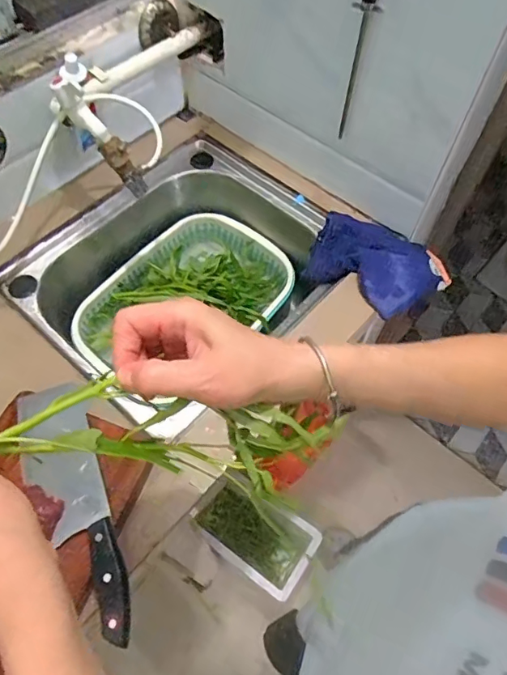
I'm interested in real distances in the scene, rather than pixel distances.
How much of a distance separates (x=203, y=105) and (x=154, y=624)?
3.968 ft

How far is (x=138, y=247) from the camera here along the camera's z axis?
857 mm

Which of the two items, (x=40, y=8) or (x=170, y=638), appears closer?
(x=40, y=8)

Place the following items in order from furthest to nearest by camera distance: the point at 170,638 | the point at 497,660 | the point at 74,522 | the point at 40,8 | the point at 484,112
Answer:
the point at 170,638, the point at 40,8, the point at 484,112, the point at 74,522, the point at 497,660

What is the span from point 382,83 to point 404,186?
14.1 cm

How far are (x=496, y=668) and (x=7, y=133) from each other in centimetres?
74.3

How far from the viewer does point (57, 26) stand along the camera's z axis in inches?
25.72

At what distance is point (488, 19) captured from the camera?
0.482 m

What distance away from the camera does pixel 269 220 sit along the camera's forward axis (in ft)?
2.765

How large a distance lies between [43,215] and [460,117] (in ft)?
1.886

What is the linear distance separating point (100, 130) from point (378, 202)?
0.392 meters

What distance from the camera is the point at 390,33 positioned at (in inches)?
21.10

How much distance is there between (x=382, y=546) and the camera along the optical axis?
1.127 ft

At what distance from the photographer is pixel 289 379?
1.018 feet

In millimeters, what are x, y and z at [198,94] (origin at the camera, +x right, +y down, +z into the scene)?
(-92, -408, 820)

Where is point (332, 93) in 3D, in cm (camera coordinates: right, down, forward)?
(10.3, -31.8, 63.7)

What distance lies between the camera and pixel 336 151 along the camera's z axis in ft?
2.303

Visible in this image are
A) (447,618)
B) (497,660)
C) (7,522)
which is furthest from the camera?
(7,522)

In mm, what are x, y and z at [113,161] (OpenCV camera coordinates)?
(-180, -227, 630)

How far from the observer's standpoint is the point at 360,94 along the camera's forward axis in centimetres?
61.1

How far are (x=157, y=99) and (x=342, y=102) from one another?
346 mm

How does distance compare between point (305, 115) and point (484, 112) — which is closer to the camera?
point (484, 112)
